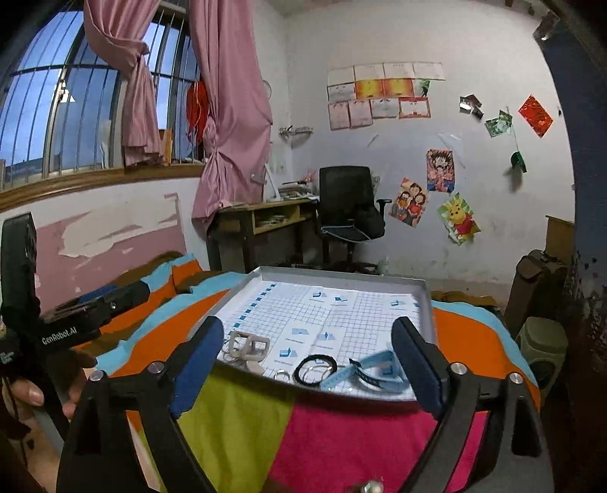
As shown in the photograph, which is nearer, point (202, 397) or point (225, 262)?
point (202, 397)

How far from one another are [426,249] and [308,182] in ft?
4.056

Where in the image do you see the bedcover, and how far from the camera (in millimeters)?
[235,425], 235 millimeters

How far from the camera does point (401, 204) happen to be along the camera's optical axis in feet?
6.165

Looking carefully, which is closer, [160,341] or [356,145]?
[160,341]

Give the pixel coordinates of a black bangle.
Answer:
(315, 370)

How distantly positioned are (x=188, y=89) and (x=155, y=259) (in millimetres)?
1110

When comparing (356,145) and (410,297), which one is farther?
(356,145)

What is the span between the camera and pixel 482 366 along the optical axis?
0.235 m

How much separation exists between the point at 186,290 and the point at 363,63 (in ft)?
7.696

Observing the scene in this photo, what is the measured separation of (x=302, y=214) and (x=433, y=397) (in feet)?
5.596

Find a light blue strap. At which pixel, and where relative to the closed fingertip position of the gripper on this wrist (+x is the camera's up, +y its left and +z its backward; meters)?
(364, 370), offset (-0.105, -0.072, -0.130)

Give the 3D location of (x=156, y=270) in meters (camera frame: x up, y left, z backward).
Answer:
(-0.067, 0.723, -0.964)

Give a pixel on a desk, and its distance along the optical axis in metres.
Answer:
(266,216), 1.385 metres

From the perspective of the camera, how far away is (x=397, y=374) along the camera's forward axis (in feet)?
0.747

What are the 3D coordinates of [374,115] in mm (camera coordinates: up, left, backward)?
(1262, -614, -1742)

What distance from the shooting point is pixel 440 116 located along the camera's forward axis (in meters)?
1.475

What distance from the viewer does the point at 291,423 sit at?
0.229m

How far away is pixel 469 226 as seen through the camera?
1625 millimetres

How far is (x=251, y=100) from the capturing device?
1442 millimetres

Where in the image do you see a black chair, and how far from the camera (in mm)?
(345,205), 1809 mm

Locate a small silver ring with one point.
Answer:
(282, 376)

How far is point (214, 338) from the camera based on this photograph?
0.318 ft
